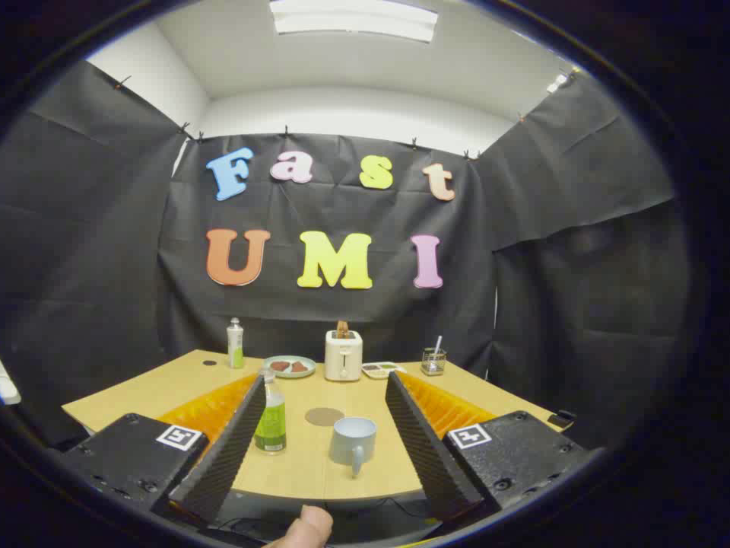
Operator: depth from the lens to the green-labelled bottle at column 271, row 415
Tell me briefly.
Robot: Around 29.6 cm.
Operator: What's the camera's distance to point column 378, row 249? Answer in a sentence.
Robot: I'd estimate 115.3 cm.
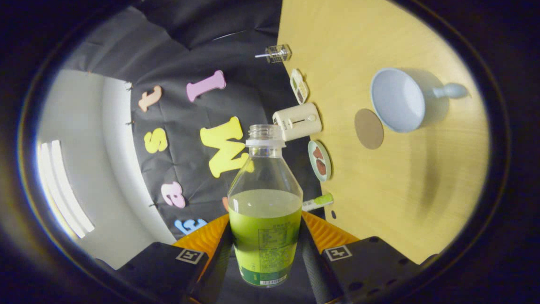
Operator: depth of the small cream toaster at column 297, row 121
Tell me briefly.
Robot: Around 56.9 cm.
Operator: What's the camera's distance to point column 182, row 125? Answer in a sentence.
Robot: I'd estimate 86.3 cm.
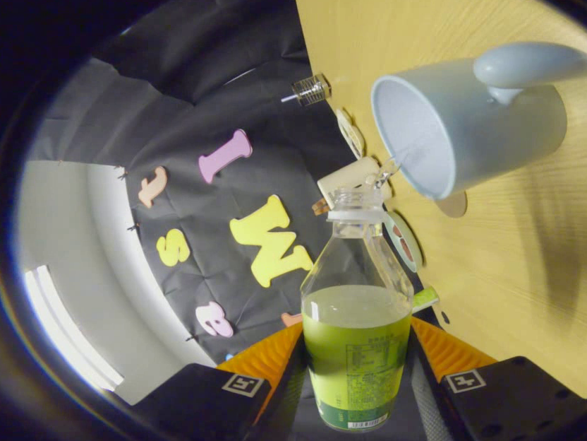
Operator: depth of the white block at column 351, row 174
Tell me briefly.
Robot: Around 50.1 cm.
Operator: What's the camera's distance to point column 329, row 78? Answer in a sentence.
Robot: I'd estimate 55.0 cm.
